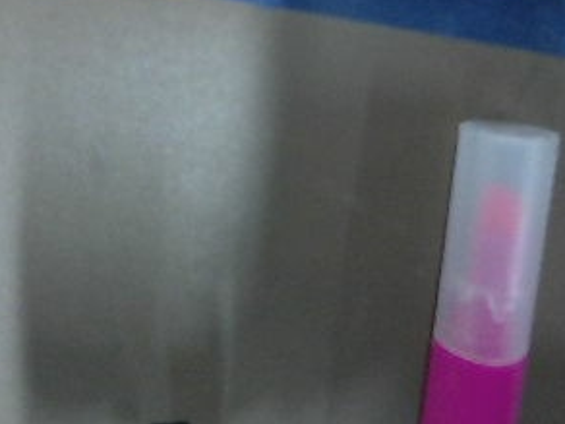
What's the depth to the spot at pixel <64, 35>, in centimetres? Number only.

14.2

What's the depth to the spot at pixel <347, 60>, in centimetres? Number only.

14.2

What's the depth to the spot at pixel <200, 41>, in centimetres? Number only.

14.1

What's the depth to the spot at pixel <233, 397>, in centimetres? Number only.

15.7

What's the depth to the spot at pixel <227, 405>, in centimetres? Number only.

15.7

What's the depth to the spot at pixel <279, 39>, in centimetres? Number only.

14.1

